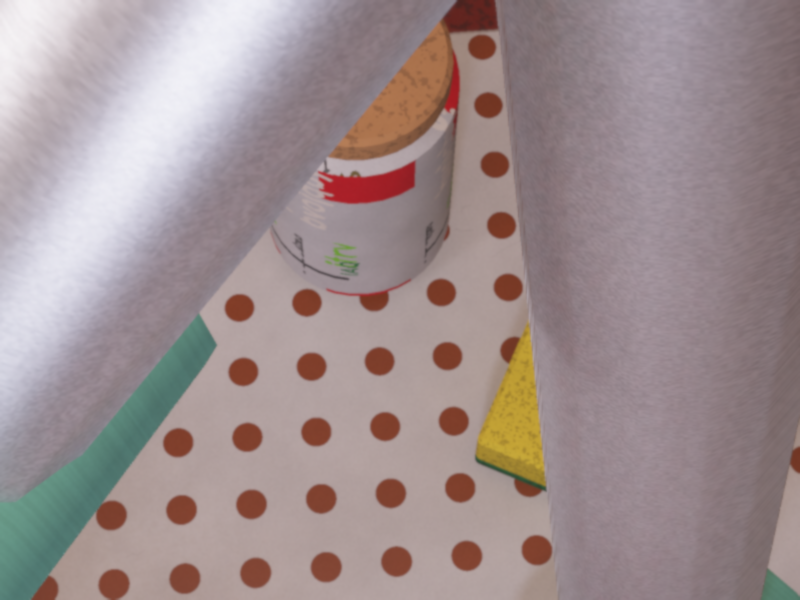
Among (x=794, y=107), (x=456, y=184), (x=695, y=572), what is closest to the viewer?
(x=794, y=107)

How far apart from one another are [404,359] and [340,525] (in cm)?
7.1

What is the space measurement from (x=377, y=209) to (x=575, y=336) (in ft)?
1.295

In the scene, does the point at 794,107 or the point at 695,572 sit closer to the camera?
the point at 794,107

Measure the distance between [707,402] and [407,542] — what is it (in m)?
0.444

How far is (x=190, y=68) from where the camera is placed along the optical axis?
0.217 meters

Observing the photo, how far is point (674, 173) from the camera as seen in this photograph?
281 mm

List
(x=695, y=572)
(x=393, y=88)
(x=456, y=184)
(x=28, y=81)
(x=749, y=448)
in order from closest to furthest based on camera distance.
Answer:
1. (x=28, y=81)
2. (x=749, y=448)
3. (x=695, y=572)
4. (x=393, y=88)
5. (x=456, y=184)

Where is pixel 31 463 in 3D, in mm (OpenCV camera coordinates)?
(-49, 22, 278)

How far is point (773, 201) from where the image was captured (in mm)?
293

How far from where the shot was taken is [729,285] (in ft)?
1.031

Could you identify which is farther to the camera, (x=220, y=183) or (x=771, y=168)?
(x=771, y=168)

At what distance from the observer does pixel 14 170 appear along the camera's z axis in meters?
0.232

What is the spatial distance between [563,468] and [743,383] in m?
0.076

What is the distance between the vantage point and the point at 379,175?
71.1 centimetres

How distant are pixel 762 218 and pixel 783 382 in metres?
0.077

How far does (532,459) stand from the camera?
77.4cm

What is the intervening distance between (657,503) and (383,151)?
1.021 ft

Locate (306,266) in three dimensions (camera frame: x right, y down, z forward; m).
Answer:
(-0.036, -0.013, 0.806)

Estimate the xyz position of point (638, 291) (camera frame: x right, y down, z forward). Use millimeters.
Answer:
(37, -1, 317)

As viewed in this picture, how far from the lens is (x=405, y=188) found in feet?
2.396

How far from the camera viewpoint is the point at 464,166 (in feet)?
2.776

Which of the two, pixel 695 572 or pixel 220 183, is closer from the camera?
pixel 220 183
